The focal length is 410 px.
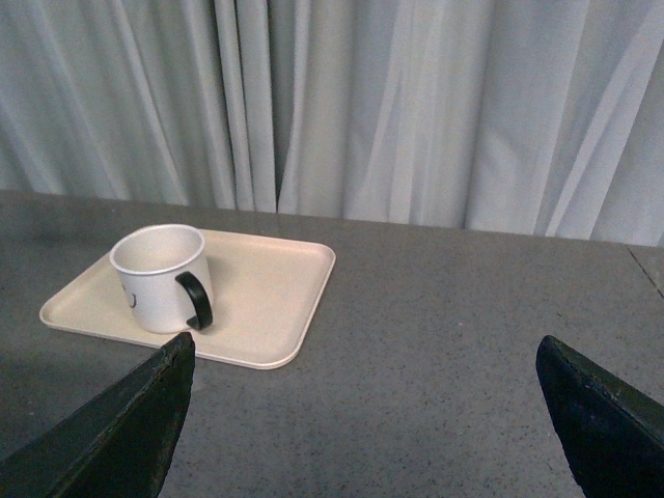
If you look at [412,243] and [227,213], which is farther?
[227,213]

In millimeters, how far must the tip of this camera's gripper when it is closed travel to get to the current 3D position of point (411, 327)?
363

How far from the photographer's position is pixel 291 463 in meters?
0.322

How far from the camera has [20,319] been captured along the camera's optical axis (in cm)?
47.0

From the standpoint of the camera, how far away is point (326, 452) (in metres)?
0.329

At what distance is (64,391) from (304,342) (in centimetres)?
23.0

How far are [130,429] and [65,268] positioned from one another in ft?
1.923

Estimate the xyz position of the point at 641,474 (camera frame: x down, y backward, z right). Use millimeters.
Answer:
(38, -70, 53)

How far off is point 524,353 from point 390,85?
350mm

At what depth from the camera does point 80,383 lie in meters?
0.392

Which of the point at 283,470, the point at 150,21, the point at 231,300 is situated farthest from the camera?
the point at 150,21

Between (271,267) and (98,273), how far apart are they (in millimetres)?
228

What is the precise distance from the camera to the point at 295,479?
1.019 feet

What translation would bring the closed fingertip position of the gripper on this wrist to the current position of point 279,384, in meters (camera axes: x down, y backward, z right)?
(0.100, -0.286, -0.057)

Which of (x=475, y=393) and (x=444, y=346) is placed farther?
(x=444, y=346)

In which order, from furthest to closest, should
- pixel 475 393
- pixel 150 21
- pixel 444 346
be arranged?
pixel 150 21 → pixel 444 346 → pixel 475 393

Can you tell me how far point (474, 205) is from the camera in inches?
24.21

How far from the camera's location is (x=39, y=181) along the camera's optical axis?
765mm

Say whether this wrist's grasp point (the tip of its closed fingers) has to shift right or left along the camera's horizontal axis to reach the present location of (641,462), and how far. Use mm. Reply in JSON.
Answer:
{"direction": "right", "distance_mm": 45}

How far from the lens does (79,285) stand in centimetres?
51.6

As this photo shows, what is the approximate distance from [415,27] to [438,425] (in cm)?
43.6

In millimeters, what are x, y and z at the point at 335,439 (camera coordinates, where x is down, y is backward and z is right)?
(153, -339, 3)

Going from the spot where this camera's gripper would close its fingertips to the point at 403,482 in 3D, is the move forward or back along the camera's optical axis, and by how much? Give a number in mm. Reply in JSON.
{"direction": "forward", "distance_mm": 207}

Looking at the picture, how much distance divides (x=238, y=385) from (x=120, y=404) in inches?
13.05

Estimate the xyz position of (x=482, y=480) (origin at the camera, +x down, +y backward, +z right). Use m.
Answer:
(0.171, -0.308, 0.113)

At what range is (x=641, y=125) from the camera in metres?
0.499

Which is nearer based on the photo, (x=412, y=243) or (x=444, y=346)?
(x=444, y=346)
